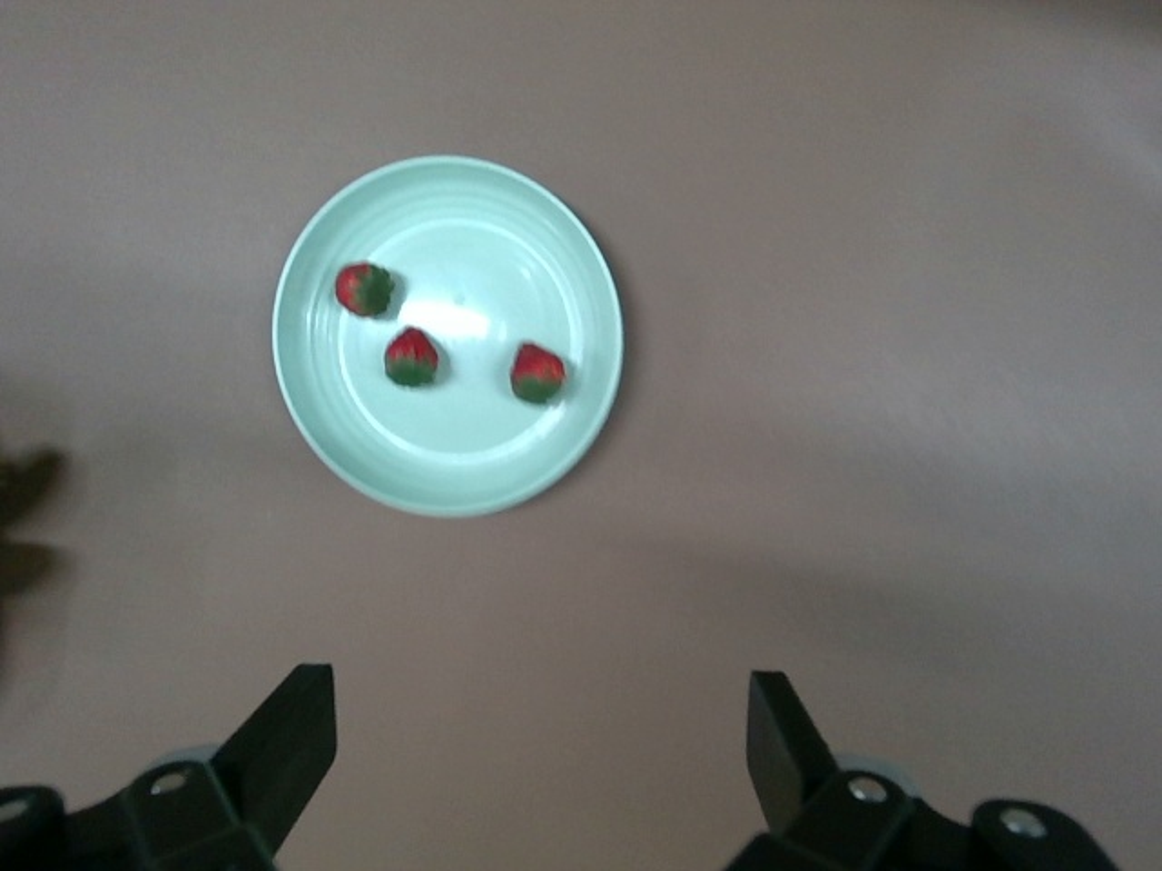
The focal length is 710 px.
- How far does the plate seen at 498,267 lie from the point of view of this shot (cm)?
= 41
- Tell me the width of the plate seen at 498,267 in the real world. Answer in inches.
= 8
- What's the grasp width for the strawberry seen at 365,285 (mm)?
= 31
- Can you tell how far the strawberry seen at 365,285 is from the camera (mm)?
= 388
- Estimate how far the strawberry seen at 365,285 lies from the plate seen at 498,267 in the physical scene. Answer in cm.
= 8
